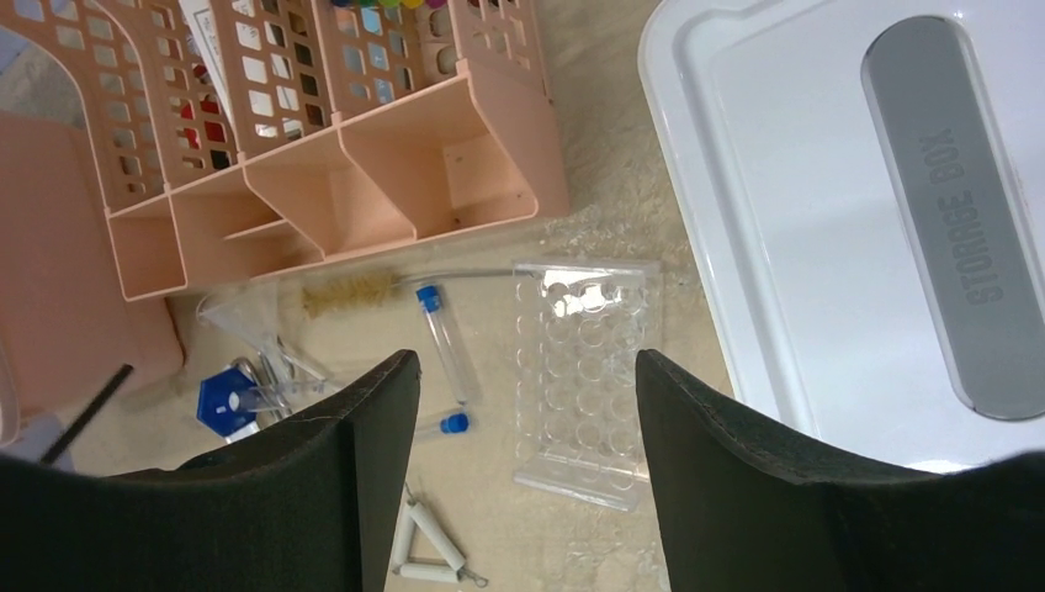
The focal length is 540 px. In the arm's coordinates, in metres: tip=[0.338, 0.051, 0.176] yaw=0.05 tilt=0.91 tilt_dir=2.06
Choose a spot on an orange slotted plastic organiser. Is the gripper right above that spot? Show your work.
Orange slotted plastic organiser: at (378, 151)
Where the gripper would land: (673, 306)
Gap right in the image ≈ -0.146 m
Gap up in the image ≈ 0.084 m
Image right, in the arm's axes = (cos(yaw), sin(yaw)) = (cos(0.05), sin(0.05)) = (0.999, 0.050)
Image up, in the arm's axes = (-sin(yaw), cos(yaw)) = (-0.050, 0.999)
Move = gap right × image right + gap up × image up = -0.146 × (0.999, 0.050) + 0.084 × (-0.050, 0.999) = (-0.150, 0.077) m
Target = tip + move = (0.338, 0.051) + (-0.150, 0.077) = (0.188, 0.128) m
Length of the move = √((-0.150)² + 0.077²) = 0.169 m
Lined up (within 0.02 m)? 0.169 ≥ 0.02, so no
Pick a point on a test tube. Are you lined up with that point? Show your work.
Test tube: at (440, 321)
Where the gripper would land: (673, 306)
Gap right in the image ≈ -0.159 m
Gap up in the image ≈ -0.018 m
Image right, in the arm's axes = (cos(yaw), sin(yaw)) = (cos(0.05), sin(0.05)) = (0.999, 0.050)
Image up, in the arm's axes = (-sin(yaw), cos(yaw)) = (-0.050, 0.999)
Move = gap right × image right + gap up × image up = -0.159 × (0.999, 0.050) + (-0.018) × (-0.050, 0.999) = (-0.158, -0.026) m
Target = tip + move = (0.338, 0.051) + (-0.158, -0.026) = (0.180, 0.025) m
Length of the move = √((-0.158)² + (-0.026)²) = 0.160 m
Lined up (within 0.02 m)? 0.160 ≥ 0.02, so no
